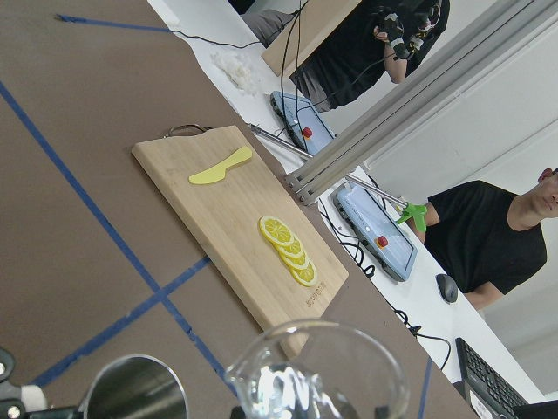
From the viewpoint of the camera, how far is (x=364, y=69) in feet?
5.127

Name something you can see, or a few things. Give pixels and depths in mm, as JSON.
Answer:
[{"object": "jigger", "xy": [134, 389], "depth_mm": 185}]

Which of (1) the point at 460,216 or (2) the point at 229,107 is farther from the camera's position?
(1) the point at 460,216

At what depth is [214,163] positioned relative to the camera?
596 millimetres

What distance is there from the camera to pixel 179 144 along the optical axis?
0.565 metres

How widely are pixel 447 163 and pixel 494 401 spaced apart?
1647 mm

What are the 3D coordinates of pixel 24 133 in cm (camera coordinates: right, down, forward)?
(-26.9, -7.8, 42.4)

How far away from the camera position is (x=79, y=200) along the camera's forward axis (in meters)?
0.425

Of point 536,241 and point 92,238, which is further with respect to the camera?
point 536,241

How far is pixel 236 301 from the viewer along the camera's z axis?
0.498 meters

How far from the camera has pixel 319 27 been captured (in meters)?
1.247

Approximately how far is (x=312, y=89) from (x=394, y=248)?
725 mm

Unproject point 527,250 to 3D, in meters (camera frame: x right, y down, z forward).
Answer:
(0.970, 0.168, 1.580)

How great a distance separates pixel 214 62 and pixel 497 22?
2.352 feet

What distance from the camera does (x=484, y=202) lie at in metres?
1.614

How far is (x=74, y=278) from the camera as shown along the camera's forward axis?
0.373 m

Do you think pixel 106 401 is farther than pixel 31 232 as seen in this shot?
No

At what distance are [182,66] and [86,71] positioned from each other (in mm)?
212
